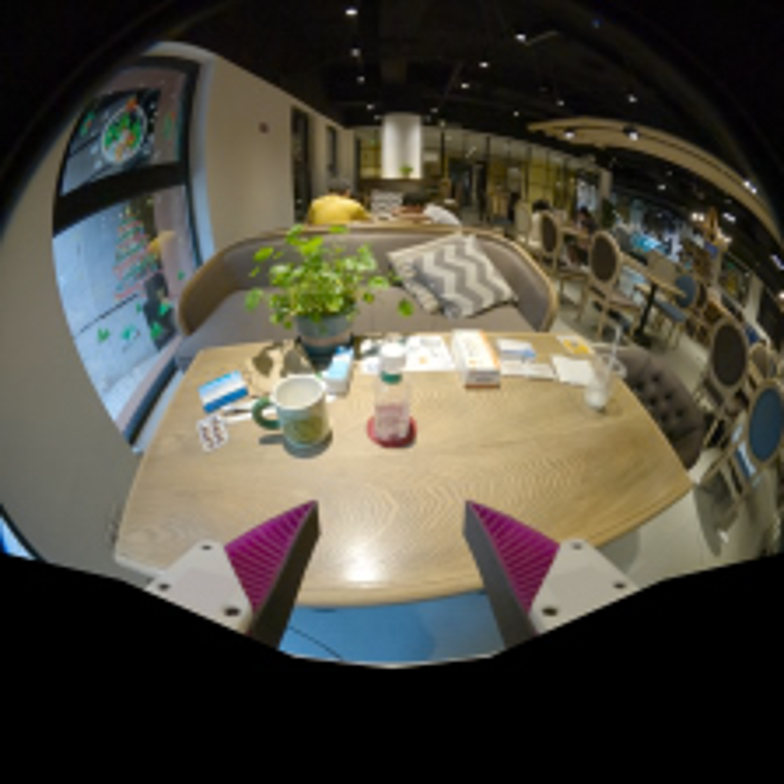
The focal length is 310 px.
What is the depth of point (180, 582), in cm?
6.5
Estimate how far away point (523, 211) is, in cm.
328.4
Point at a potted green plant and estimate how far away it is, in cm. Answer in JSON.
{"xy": [323, 292], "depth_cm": 57.6}
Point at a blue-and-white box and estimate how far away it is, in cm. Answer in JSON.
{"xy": [215, 393], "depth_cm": 56.0}
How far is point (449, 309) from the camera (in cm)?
135.8
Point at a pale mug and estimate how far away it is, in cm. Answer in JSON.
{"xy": [309, 411], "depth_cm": 44.9}
